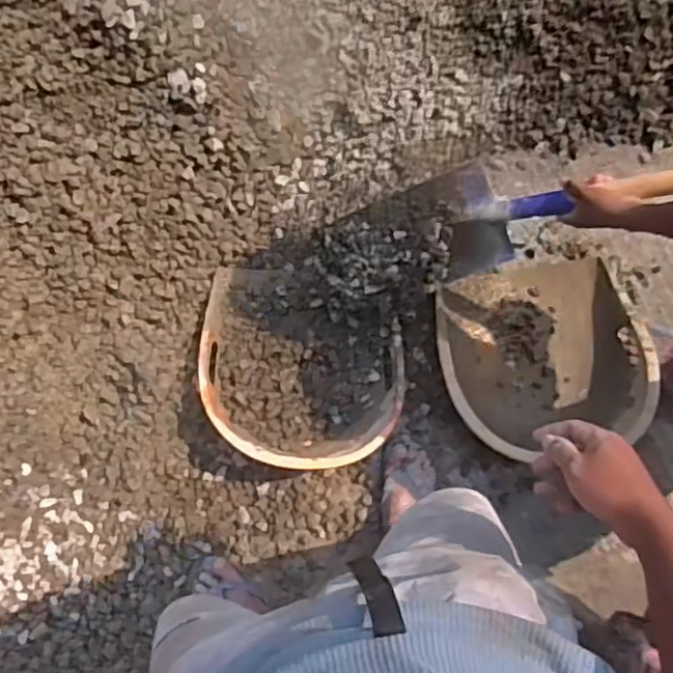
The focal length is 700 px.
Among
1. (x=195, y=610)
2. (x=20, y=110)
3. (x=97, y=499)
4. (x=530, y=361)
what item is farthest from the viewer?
(x=530, y=361)

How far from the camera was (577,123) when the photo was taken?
1537 mm

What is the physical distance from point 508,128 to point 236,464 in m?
0.910

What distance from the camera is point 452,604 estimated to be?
1.823ft

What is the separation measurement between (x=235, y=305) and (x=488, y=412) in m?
0.577

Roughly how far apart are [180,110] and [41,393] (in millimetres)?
586

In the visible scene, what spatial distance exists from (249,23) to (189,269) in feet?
1.526

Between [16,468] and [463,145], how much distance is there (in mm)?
1106

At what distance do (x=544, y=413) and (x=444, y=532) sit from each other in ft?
2.627

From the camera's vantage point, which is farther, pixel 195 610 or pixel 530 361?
pixel 530 361

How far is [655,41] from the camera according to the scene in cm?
146.3

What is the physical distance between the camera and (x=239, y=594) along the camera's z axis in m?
1.369

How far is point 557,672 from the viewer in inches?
20.05

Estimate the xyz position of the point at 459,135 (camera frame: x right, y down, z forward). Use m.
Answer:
(0.256, -0.419, 1.505)

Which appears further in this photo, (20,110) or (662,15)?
(662,15)

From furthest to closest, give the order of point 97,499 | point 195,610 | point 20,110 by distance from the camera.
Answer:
point 97,499
point 20,110
point 195,610

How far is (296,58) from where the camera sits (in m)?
1.340

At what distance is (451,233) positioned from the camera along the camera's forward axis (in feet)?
4.223

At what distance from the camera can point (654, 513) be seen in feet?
1.852

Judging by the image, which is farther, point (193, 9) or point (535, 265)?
point (535, 265)

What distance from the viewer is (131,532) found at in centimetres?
137.9

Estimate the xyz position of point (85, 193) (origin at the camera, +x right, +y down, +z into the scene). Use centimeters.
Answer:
(-45.1, -25.6, 124.8)

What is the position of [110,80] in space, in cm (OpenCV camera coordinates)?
(-39.2, -44.2, 121.6)
